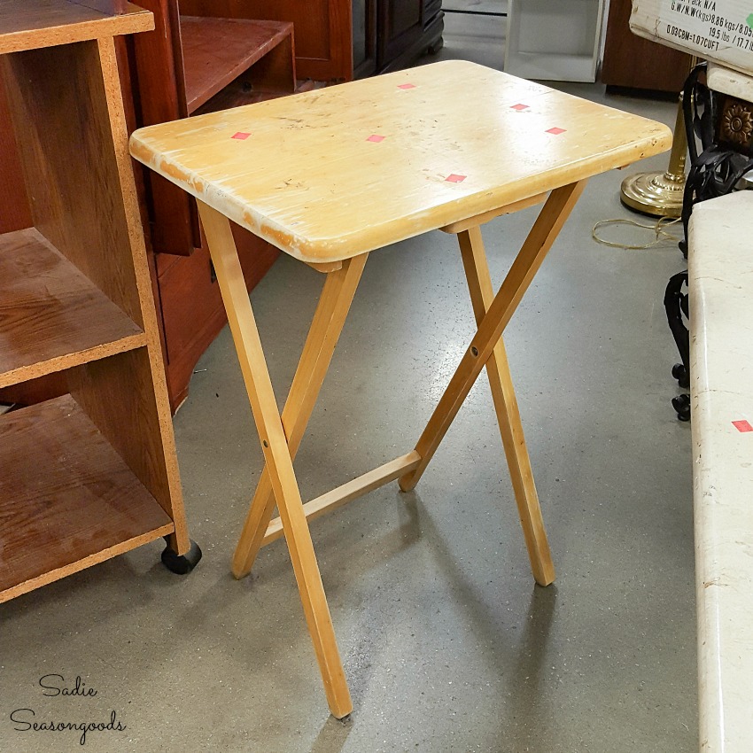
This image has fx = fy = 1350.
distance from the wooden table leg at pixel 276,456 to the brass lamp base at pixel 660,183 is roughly 186 centimeters
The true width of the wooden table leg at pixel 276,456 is 3 centimeters.
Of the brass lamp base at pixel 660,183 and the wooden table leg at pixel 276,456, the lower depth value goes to the wooden table leg.
